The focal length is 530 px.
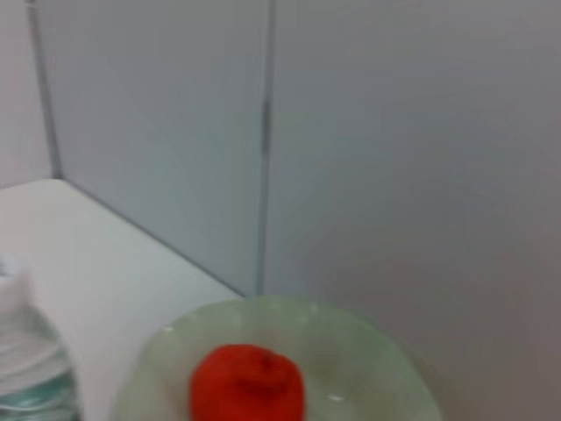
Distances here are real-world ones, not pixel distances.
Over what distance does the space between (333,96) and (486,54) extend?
0.379ft

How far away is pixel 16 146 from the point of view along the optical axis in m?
0.708

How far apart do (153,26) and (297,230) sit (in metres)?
0.237

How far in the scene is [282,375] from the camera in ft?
1.218

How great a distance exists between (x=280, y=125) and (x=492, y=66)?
0.587 ft

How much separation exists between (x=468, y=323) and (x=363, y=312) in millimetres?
92

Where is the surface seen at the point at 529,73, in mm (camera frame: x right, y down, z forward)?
(135, -77, 297)

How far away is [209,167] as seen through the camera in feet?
1.708

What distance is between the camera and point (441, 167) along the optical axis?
0.352m

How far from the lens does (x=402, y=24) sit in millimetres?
337

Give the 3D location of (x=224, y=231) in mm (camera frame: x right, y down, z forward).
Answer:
(-63, 20, 538)

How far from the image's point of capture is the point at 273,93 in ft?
1.415

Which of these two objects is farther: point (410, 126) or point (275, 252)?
point (275, 252)

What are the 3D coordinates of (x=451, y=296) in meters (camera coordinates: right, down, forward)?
(0.117, 0.060, 0.379)

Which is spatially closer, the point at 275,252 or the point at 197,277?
the point at 275,252

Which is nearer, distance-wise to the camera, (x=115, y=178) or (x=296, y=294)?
(x=296, y=294)

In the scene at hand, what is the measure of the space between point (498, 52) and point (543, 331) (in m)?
0.176

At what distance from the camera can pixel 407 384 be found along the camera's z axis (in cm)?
39.1

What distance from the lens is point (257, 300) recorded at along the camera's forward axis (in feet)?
1.496

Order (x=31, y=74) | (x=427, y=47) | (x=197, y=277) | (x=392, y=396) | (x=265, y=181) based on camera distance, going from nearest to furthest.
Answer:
1. (x=427, y=47)
2. (x=392, y=396)
3. (x=265, y=181)
4. (x=197, y=277)
5. (x=31, y=74)

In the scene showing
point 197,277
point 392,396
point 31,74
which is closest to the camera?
point 392,396

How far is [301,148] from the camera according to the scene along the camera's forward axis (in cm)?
42.9

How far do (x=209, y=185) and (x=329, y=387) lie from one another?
0.731 feet
